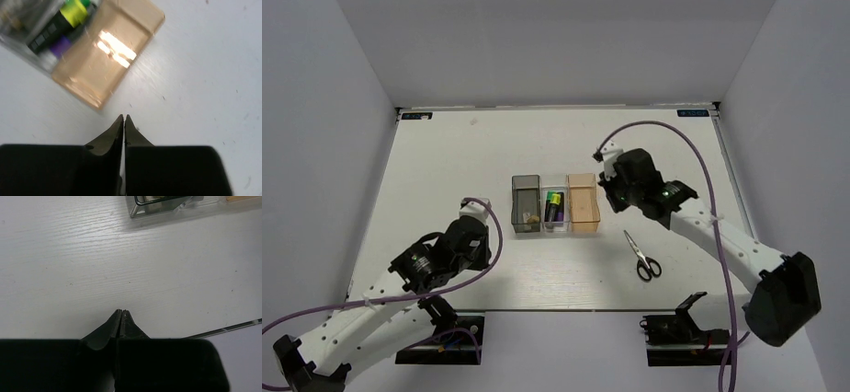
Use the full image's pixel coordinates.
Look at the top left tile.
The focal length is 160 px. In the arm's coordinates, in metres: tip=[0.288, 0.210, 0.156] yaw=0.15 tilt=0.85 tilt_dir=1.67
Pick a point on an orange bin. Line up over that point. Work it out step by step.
Orange bin: pixel (106, 53)
Going straight down, the gripper lands at: (122, 106)
Offset right in the image ≈ -0.029 m
Offset up in the image ≈ 0.094 m
Image right, in the arm's axes = (cos(yaw), sin(yaw)) = (cos(0.15), sin(0.15)) = (0.989, 0.149)
Image up, in the arm's axes = (-sin(yaw), cos(yaw)) = (-0.149, 0.989)
Move = offset right · image right + offset up · image up = -0.029 · (0.989, 0.149) + 0.094 · (-0.149, 0.989) = (-0.043, 0.089) m
Target = tip + move = (0.288, 0.210) + (-0.043, 0.089) = (0.245, 0.299) m
Length of the move = √((-0.043)² + 0.089²) = 0.099 m
Already lined up (within 0.02 m)? 0.099 ≥ 0.02, so no
